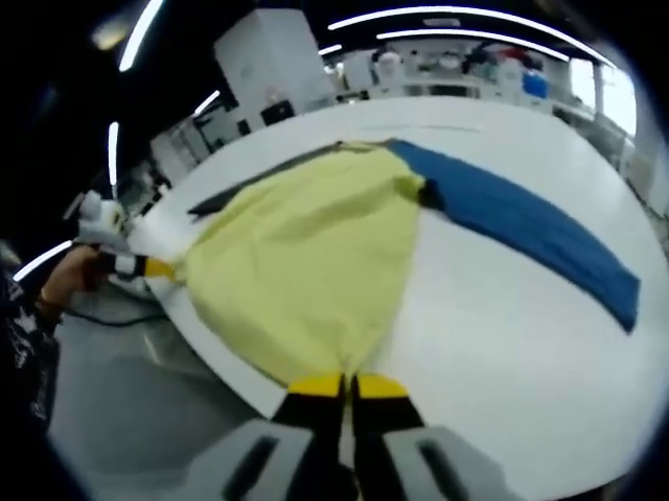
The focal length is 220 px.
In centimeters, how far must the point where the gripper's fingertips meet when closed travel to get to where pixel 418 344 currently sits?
4.0

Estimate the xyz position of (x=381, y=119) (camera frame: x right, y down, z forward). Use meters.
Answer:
(0.110, -0.446, 0.525)

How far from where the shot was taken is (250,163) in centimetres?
59.1

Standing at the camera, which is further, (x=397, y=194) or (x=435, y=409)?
(x=397, y=194)

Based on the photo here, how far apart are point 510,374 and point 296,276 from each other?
184mm

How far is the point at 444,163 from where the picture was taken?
26.7 cm

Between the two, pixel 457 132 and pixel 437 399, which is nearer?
pixel 437 399

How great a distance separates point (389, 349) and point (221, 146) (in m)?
6.01

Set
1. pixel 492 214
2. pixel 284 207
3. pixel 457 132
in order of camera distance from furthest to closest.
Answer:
pixel 457 132
pixel 284 207
pixel 492 214

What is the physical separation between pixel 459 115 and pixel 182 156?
5.94 metres

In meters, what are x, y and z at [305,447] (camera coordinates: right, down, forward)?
(-0.011, 0.053, 0.050)

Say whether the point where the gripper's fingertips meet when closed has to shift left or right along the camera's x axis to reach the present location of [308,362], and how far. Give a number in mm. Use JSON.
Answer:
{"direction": "left", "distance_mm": 33}

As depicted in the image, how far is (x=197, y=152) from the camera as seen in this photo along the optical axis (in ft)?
13.06

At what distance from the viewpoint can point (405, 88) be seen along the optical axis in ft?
5.44

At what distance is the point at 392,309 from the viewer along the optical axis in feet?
0.50

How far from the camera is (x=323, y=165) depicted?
1.077 ft

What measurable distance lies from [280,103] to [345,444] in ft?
9.85

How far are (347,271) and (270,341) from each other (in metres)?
0.08

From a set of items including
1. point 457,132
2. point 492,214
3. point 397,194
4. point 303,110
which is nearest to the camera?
point 492,214

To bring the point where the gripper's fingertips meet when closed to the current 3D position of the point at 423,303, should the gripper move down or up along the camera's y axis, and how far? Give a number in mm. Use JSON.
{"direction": "up", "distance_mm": 32}

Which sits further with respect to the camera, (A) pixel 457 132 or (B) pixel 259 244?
(A) pixel 457 132

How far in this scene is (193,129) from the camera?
3.65 metres

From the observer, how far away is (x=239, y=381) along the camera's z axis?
0.15 metres

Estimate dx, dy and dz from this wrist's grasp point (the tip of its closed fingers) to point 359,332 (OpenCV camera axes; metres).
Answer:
(-0.001, -0.016, 0.008)

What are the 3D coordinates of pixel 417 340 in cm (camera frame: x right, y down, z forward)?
(5.0, 4.7, 13.7)

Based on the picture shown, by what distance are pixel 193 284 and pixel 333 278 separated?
165 millimetres

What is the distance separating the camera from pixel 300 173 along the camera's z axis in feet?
1.06
